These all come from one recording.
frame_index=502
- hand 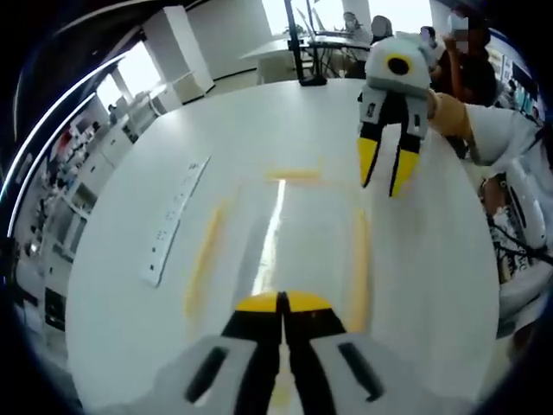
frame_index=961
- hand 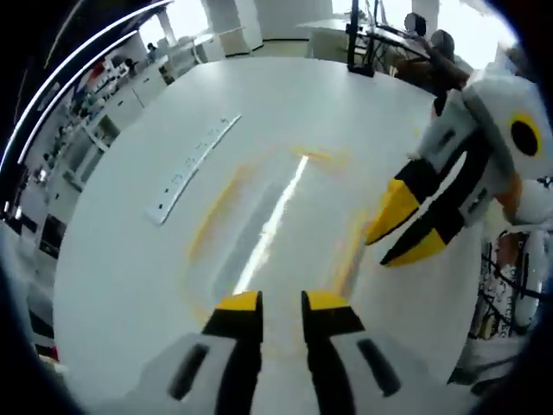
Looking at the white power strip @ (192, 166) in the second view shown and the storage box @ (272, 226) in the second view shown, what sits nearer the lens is the storage box.
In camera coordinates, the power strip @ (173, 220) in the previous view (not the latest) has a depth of 29.6 cm.
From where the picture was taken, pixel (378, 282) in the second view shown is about 19.1 cm away.
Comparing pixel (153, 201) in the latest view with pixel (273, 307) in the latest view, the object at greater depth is pixel (153, 201) in the latest view.
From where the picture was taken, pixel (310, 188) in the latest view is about 26.4 cm away.
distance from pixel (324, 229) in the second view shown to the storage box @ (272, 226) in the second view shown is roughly 6.9 cm
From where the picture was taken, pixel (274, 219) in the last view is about 24.9 cm away.
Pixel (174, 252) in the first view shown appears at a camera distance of 25.7 cm.
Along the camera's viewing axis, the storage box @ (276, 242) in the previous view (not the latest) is 23.5 cm out.
